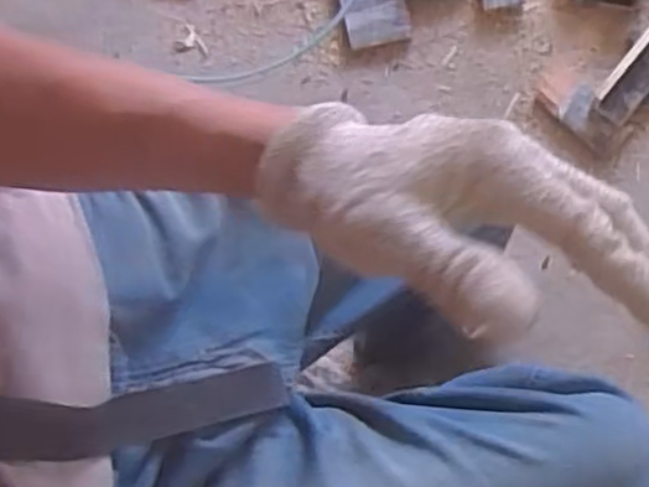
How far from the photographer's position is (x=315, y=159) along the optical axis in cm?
34.6

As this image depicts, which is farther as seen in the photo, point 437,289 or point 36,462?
point 36,462

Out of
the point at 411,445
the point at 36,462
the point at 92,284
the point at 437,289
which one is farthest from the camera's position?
the point at 411,445

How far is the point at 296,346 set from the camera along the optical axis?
1.950ft

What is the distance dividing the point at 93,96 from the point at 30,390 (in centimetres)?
17.0

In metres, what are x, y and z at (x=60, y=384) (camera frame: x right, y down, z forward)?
(-0.139, 0.075, 0.479)

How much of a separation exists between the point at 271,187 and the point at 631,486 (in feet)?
1.189

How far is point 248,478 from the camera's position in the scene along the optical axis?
543 millimetres

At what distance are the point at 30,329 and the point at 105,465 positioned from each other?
0.285ft

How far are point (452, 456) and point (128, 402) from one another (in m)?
0.212

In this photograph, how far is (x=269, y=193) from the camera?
14.10 inches

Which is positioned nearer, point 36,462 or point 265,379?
point 36,462

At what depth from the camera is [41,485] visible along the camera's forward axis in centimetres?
47.0

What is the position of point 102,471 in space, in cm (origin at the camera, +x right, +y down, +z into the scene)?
(-12.1, 12.6, 49.6)

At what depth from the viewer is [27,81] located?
1.303 ft

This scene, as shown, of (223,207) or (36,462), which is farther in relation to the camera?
(223,207)

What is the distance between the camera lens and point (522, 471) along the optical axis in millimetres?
554

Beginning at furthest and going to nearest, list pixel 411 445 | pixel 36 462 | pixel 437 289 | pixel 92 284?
pixel 411 445 > pixel 92 284 > pixel 36 462 > pixel 437 289

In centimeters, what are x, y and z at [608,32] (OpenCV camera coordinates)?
(48.6, -36.1, 137.2)

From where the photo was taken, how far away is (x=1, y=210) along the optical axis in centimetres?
51.6

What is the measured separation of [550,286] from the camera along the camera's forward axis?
4.337ft

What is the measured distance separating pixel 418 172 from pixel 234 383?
290 mm

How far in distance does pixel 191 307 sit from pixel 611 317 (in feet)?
2.904
